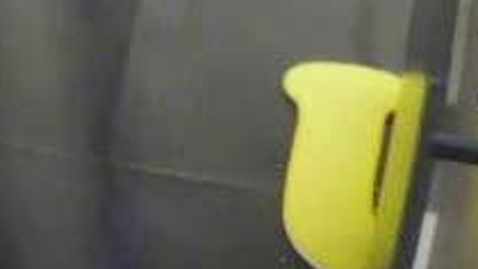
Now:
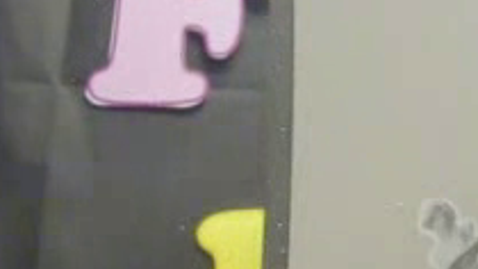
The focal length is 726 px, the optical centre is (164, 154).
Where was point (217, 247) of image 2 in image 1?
[303, 97]
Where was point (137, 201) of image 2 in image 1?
[227, 41]
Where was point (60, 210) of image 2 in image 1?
[149, 47]
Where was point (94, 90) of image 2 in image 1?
out of view
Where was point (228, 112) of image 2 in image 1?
out of view
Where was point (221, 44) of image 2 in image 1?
out of view
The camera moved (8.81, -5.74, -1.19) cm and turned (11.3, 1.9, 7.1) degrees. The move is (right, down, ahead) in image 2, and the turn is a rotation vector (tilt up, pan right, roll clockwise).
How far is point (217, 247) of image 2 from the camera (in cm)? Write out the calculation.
In image 1: (303, 97)
Lens distortion: too large to triangulate
Depth ≈ 99.4 cm
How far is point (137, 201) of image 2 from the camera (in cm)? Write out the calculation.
In image 1: (227, 41)
Lens distortion: too large to triangulate
Depth ≈ 105.6 cm
